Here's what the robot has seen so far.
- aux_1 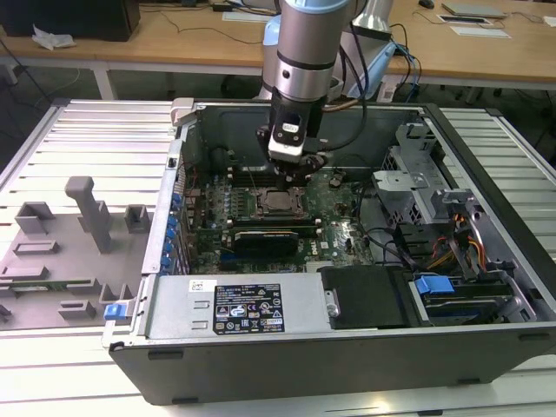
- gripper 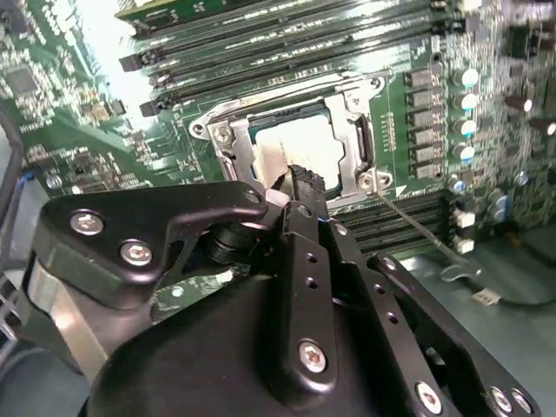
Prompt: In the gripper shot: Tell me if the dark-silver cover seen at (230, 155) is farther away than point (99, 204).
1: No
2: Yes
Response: 2

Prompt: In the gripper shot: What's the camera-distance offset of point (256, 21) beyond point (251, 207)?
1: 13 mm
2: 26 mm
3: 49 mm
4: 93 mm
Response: 3

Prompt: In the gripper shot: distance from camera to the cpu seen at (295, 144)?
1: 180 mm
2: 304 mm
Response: 1

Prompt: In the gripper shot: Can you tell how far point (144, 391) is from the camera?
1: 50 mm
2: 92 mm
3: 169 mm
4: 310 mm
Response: 1

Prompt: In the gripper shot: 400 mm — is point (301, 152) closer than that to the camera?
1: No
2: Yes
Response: 2

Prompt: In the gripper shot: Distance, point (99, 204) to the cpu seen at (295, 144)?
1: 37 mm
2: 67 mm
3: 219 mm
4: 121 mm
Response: 4

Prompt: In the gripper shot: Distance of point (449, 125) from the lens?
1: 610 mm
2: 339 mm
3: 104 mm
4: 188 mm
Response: 4

